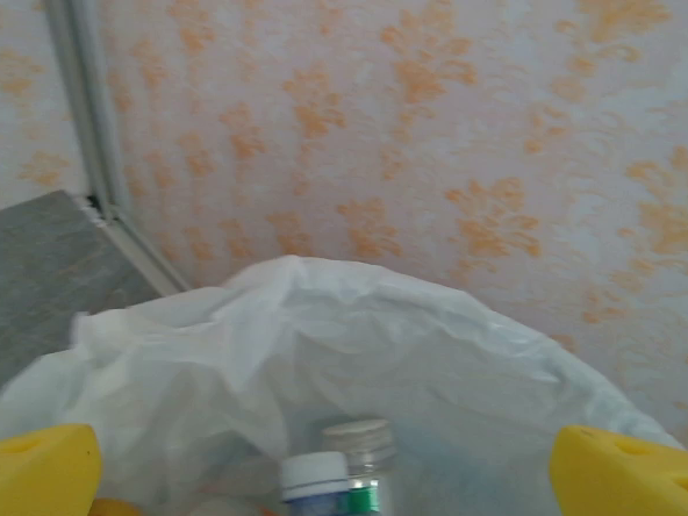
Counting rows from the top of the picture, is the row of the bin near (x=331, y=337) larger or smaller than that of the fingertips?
Smaller
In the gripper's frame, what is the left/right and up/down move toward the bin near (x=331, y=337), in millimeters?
Right by 3 mm, down by 46 mm
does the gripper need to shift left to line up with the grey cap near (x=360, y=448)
Nope
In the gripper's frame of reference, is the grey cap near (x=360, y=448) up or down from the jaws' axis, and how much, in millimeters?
Down by 121 mm
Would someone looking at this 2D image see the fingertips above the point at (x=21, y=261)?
Nope
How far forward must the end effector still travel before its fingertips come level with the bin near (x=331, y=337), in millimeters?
109 mm
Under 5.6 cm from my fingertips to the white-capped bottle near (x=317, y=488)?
Nope
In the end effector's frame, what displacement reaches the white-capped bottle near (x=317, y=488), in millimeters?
Left by 3 mm, down by 104 mm, forward by 74 mm
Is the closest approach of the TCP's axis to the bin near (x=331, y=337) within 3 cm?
Nope
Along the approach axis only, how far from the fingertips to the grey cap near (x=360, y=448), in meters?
0.113 m
